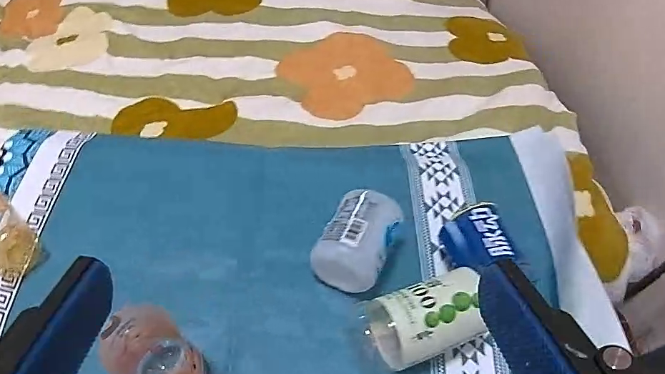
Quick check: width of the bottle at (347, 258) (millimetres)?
About 57 millimeters

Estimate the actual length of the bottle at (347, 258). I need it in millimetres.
About 89 millimeters

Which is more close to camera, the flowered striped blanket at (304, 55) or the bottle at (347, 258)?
The bottle

